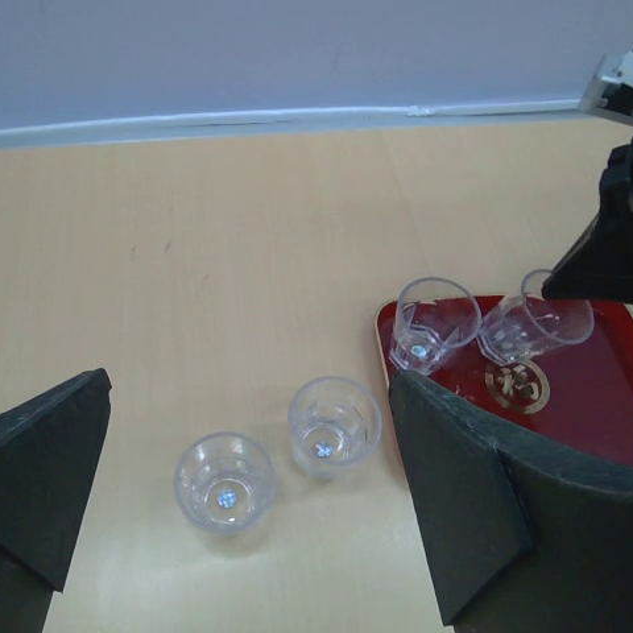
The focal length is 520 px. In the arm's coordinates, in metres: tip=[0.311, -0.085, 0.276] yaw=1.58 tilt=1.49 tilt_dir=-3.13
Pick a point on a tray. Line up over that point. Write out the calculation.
Tray: pixel (616, 402)
Spot straight below the gripper: (251, 552)
Offset right in the image ~ 0.307 m
Offset up in the image ~ 0.117 m
Image right, in the arm's axes = (cos(yaw), sin(yaw)) = (cos(1.58), sin(1.58)) = (-0.009, 1.000)
Image up, in the arm's axes = (-sin(yaw), cos(yaw)) = (-1.000, -0.009)
Move = offset right * image right + offset up * image up = 0.307 * (-0.009, 1.000) + 0.117 * (-1.000, -0.009) = (-0.120, 0.306) m
Goal = tip + move = (0.311, -0.085) + (-0.120, 0.306) = (0.191, 0.221) m
Length of the move = sqrt((-0.120)**2 + 0.306**2) = 0.329 m
Already lined up (within 0.02 m)? 0.329 >= 0.02, so no
